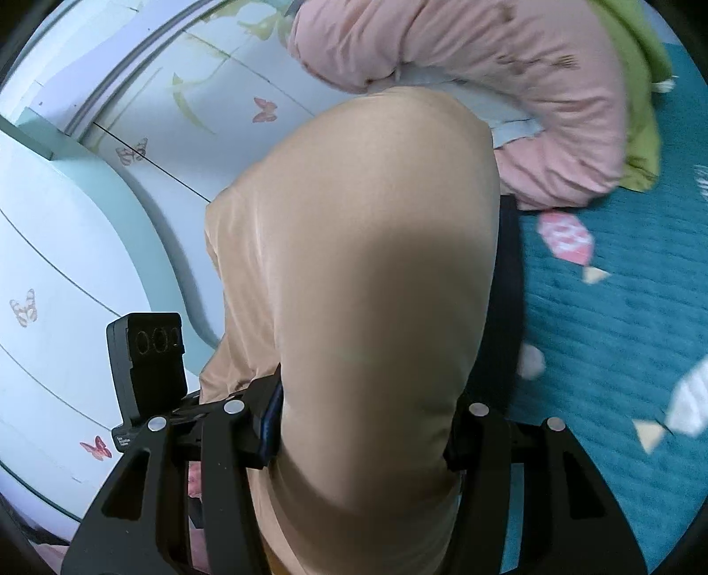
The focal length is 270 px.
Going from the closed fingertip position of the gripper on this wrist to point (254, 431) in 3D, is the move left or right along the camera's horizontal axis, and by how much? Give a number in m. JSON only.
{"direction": "left", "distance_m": 0.031}

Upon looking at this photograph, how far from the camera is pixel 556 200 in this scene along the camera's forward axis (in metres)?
0.258

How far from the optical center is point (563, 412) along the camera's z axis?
19.4cm

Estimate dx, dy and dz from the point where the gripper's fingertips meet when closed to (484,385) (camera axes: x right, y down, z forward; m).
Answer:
(0.123, 0.056, 0.099)

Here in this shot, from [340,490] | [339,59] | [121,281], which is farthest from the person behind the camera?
[121,281]

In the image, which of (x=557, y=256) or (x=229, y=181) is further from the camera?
(x=229, y=181)

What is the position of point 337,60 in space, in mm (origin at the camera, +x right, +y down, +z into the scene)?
(-27, -364, 320)

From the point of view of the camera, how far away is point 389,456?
0.204ft

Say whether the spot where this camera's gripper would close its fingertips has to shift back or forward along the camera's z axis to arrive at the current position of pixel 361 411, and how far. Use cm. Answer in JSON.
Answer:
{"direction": "back", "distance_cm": 6.4}

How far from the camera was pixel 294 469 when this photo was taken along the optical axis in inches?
2.64

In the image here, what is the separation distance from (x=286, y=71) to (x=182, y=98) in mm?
326

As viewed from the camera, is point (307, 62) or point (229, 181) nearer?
point (307, 62)

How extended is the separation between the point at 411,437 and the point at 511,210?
290mm

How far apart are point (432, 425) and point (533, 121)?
0.359 meters

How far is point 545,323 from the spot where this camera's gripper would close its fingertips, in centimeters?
25.4

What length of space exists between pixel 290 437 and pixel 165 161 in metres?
0.753

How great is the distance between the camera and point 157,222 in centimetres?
54.3

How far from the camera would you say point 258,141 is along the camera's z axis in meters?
0.640

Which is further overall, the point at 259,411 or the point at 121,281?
the point at 121,281

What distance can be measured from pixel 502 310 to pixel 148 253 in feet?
2.361

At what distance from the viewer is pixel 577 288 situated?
0.240 m

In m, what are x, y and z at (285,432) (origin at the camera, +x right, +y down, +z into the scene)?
(-0.021, 0.044, 0.074)

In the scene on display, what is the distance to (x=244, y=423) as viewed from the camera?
0.072 metres

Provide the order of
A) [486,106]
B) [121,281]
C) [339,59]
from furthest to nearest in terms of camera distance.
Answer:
[121,281] → [339,59] → [486,106]

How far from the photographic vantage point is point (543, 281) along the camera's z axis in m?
0.281

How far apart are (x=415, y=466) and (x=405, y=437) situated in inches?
0.42

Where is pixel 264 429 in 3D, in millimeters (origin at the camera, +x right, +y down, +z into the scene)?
(-27, 42, 70)
